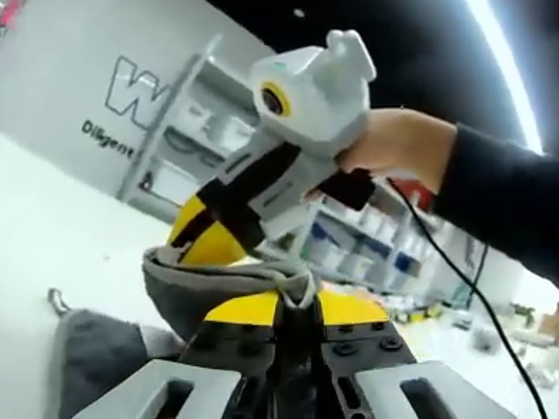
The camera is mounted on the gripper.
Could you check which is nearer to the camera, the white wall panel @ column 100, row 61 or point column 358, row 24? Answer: The white wall panel @ column 100, row 61 is in front.
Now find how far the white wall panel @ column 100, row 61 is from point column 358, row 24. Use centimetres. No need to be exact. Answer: My estimate is 253 cm.
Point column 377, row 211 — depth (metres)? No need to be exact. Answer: Maybe 3.42 m.
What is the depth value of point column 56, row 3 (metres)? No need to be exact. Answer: It's roughly 1.68 m from the lens.
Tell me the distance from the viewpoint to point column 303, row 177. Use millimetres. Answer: I'd say 222 mm.
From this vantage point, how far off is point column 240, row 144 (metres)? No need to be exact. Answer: About 2.28 m.
